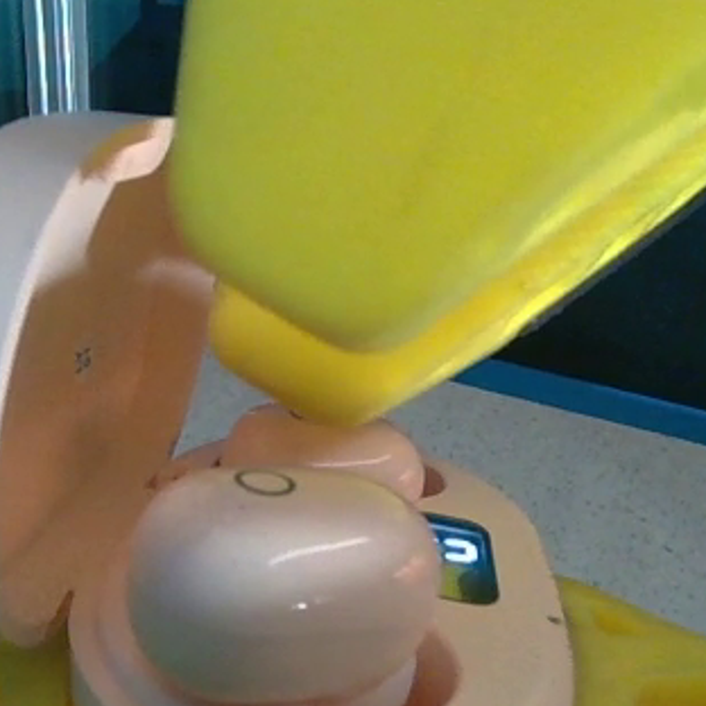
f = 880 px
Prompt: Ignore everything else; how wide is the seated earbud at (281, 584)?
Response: 0.8 inches

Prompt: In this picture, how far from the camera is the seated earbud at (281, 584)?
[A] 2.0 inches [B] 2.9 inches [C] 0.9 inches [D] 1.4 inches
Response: A

